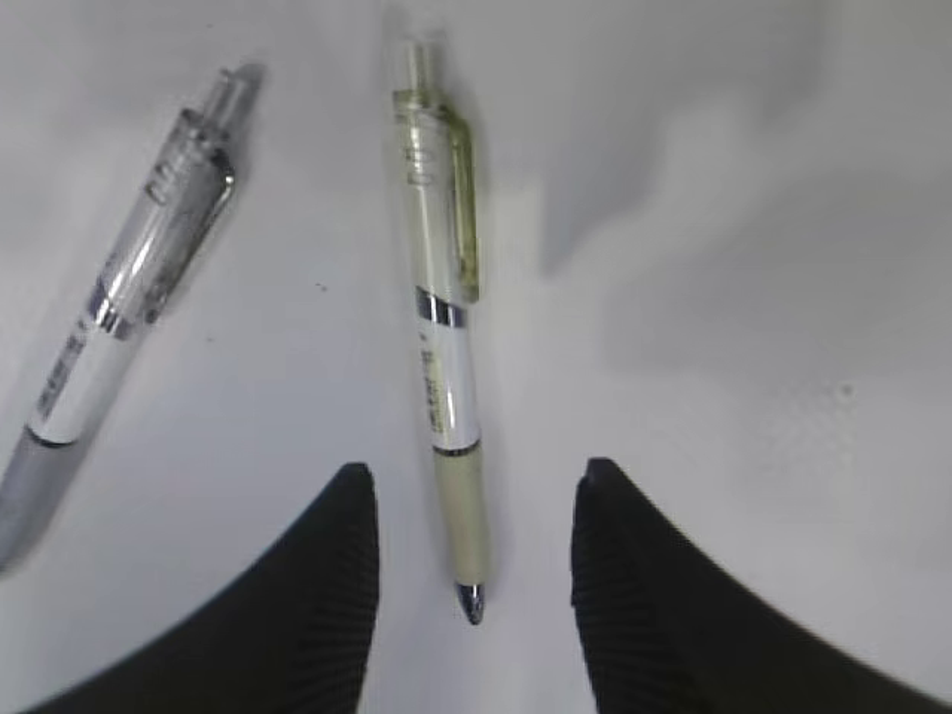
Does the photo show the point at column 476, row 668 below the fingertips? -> Yes.
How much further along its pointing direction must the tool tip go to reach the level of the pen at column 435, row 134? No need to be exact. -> 6 cm from the fingertips.
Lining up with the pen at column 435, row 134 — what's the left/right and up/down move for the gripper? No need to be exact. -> 1 cm to the left and 5 cm up, then it's aligned.
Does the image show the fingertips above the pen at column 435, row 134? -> No.
